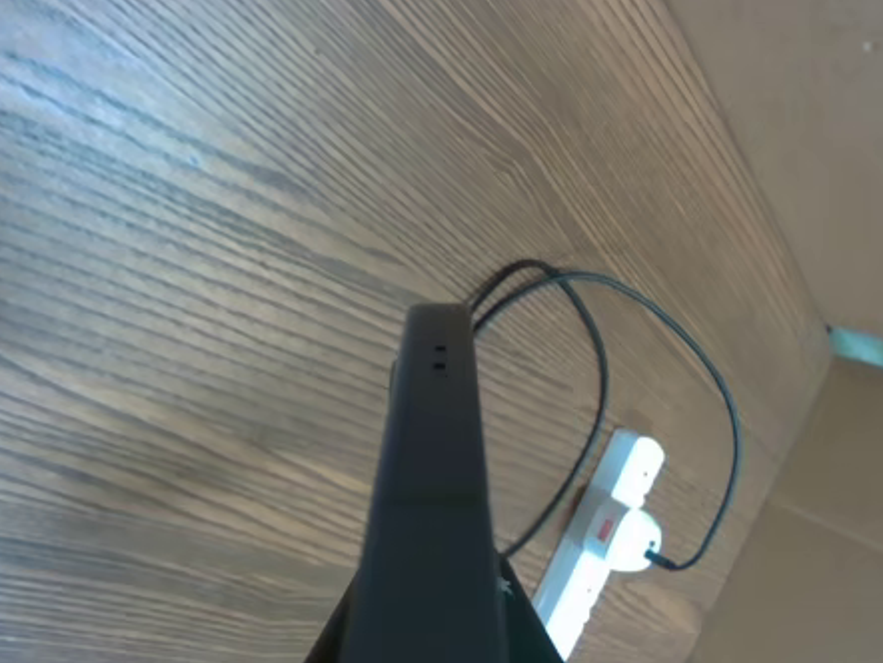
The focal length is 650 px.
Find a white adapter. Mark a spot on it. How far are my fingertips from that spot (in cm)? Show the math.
Where the fingertips would meet: at (440, 584), depth ≈ 9.5 cm
White adapter: at (612, 534), depth ≈ 50.0 cm
Ahead = object depth − fingertip depth = 50.0 − 9.5 = 40.5 cm
Right of the fingertips ≈ 12.8 cm
Down from the fingertips ≈ 10.5 cm
Straight-line distance = √(ahead² + right² + down²) = √(40.5² + 12.8² + 10.5²) = 43.8 cm
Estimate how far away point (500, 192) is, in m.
0.389
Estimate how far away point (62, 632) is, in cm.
29.3
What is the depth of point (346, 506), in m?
0.380
